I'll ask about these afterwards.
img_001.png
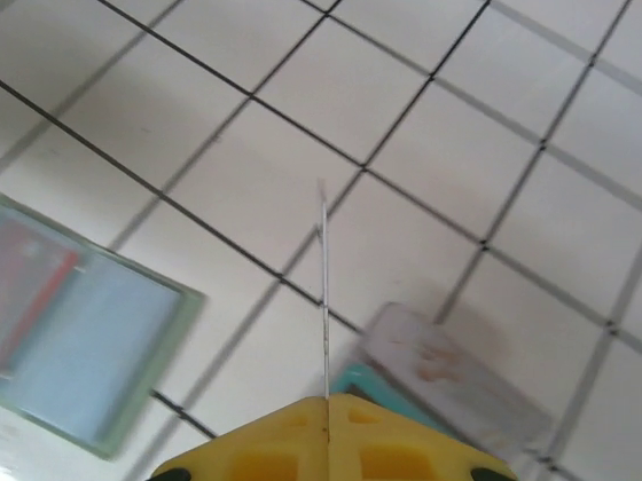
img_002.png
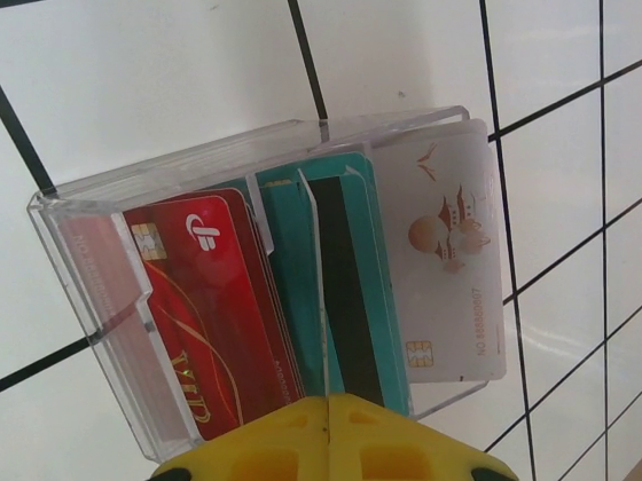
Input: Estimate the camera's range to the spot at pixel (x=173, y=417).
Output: ~6 in
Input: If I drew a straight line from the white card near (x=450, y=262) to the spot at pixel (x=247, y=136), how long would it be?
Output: ~3 in
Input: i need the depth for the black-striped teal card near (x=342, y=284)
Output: ~5 in
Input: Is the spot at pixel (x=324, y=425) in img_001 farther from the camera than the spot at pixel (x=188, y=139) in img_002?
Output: Nope
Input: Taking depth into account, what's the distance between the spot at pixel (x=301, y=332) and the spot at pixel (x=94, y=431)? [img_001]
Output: ~5 in
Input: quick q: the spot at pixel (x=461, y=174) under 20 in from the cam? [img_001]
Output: Yep
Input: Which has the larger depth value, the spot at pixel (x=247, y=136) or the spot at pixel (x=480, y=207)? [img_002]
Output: The spot at pixel (x=247, y=136)
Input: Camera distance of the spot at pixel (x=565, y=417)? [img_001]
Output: ~11 in
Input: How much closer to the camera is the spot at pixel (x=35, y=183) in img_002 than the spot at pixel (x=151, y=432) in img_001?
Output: 5 in
